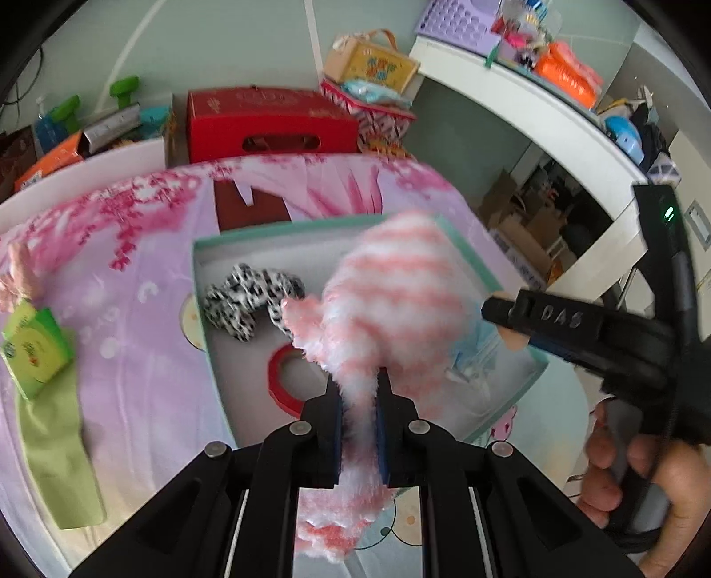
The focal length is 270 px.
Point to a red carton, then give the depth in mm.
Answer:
(266, 124), 380 mm

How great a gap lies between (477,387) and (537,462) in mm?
127

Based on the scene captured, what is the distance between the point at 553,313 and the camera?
0.310 ft

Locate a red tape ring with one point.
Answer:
(284, 378)

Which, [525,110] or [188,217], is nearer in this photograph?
[188,217]

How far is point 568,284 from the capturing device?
0.414 meters

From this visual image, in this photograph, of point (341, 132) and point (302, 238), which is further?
point (341, 132)

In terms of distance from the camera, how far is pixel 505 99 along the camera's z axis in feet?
1.249

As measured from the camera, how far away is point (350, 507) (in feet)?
0.292

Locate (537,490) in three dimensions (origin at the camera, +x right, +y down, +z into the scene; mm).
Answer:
(47, 47, 46)

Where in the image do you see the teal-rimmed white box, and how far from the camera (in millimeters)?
[200,248], 204 millimeters

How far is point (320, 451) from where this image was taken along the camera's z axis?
72mm

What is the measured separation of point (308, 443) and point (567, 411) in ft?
1.254

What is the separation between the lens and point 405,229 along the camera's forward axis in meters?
0.148

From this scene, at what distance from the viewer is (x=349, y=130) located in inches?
18.55

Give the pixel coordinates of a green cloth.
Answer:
[61,453]

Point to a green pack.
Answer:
(35, 351)

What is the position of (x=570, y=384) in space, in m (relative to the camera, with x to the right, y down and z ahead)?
(0.327, 0.119, 0.305)

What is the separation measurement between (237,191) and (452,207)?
0.337m

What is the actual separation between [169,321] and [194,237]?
0.097m

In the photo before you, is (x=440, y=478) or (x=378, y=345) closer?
(x=440, y=478)

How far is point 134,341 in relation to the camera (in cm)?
16.1

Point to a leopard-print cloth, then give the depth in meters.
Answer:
[249, 298], 0.169 meters
